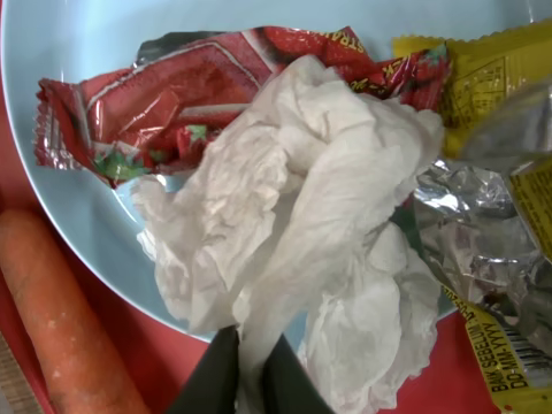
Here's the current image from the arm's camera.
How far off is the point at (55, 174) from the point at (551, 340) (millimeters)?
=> 157 millimeters
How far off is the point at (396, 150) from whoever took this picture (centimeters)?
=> 9.0 centimeters
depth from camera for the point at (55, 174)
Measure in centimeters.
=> 12.1 centimeters
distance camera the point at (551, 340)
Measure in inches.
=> 4.1 inches
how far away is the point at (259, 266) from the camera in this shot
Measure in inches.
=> 3.5 inches
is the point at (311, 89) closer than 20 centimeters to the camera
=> Yep
